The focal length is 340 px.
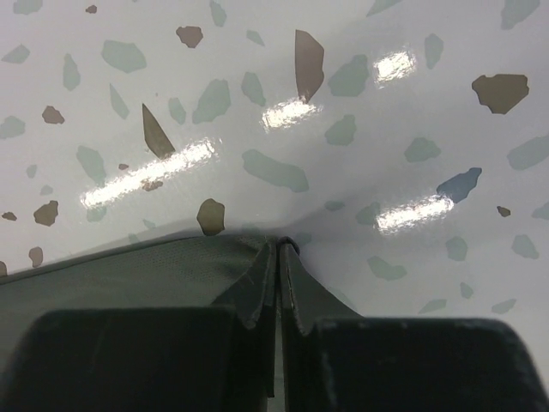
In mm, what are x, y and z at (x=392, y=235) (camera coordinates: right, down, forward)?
(50, 11, 151)

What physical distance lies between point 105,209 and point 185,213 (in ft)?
0.14

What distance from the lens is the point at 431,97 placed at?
13.1 centimetres

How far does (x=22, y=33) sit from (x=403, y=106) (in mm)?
167

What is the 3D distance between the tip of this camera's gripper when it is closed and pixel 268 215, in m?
0.02

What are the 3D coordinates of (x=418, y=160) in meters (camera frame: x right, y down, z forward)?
(0.057, -0.021, 0.139)

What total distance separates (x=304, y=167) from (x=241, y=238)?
45mm

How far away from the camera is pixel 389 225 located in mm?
150

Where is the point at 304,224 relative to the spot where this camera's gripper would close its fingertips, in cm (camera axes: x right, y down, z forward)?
(1.2, -1.2, 0.6)

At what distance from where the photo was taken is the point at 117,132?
0.15m

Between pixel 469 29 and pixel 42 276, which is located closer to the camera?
pixel 469 29

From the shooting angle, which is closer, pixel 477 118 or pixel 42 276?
pixel 477 118

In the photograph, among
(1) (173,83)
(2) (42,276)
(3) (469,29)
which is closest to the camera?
(3) (469,29)

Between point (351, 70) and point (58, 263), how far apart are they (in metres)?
0.18

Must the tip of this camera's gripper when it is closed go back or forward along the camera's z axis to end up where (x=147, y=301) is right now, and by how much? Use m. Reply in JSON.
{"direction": "forward", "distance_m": 0.033}

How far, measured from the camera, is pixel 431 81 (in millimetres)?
129

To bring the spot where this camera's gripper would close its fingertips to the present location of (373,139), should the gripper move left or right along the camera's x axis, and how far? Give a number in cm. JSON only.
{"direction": "right", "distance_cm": 4.0}

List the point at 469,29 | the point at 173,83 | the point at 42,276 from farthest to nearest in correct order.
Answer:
1. the point at 42,276
2. the point at 173,83
3. the point at 469,29

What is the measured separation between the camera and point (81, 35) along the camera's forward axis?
0.14m

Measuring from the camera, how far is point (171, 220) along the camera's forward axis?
165 millimetres

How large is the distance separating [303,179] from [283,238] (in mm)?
29

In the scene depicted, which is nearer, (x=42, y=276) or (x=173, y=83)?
(x=173, y=83)

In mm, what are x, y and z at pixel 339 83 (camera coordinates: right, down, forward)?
(23, -51, 135)

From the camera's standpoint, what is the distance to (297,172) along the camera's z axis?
0.15m

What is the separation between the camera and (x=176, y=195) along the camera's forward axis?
0.16m

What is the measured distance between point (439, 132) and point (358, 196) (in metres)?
0.04

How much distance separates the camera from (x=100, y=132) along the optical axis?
0.513 feet
